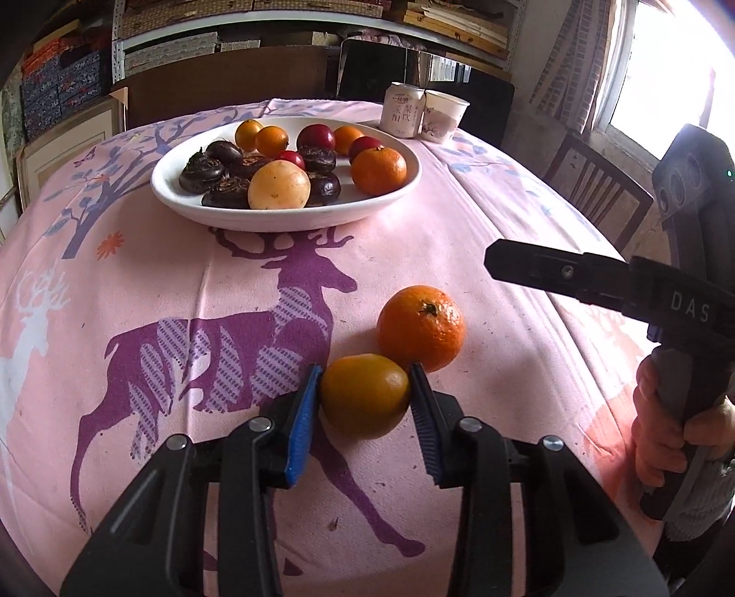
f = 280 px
How far is the pink tablecloth at column 483, row 221 from where the picture was taken? -> 25.3 cm.
Depth reading at pixel column 497, row 242? -> 11.2 cm.
Which one is farther, camera-wise: pixel column 560, row 184 or pixel column 504, row 411? -> Pixel column 560, row 184.
Is the distance from the camera to pixel column 436, row 469 greater than the distance to pixel column 186, row 335? True or false? -> False.
For this image, determine the depth of pixel column 215, row 100. -> 76.3 cm.
